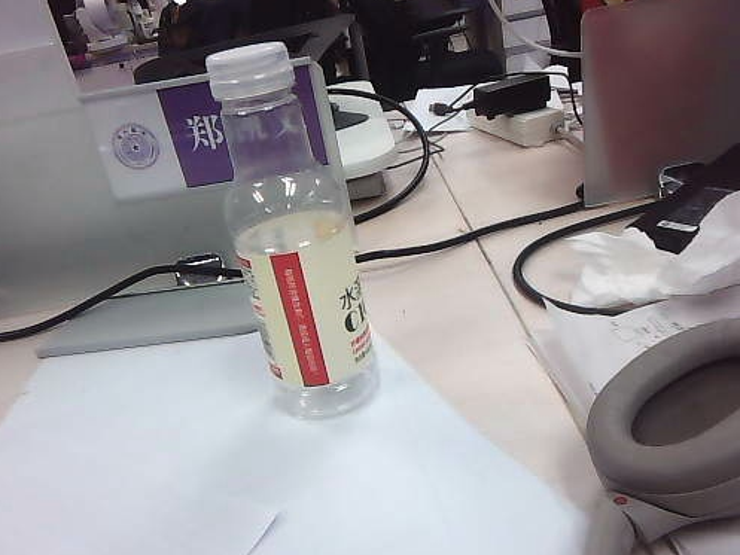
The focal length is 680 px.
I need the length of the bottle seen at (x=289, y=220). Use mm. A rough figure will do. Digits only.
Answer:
200
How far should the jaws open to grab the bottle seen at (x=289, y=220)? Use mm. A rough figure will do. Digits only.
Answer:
64
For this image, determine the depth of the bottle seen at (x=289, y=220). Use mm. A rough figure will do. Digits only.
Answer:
343
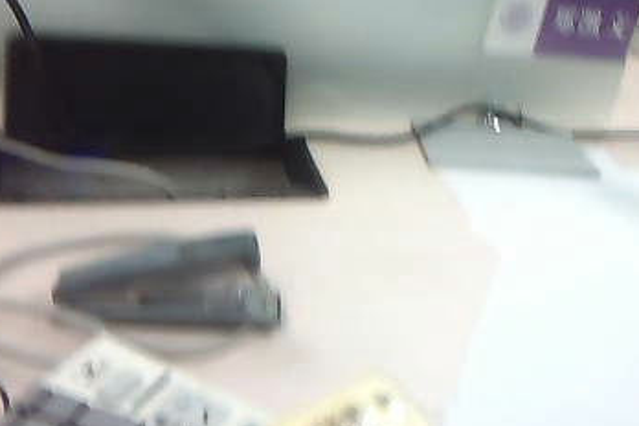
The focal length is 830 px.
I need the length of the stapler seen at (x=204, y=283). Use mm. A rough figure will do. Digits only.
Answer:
131
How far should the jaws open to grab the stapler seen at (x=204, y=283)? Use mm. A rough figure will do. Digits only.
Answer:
49
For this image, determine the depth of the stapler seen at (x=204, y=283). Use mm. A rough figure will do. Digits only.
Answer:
526
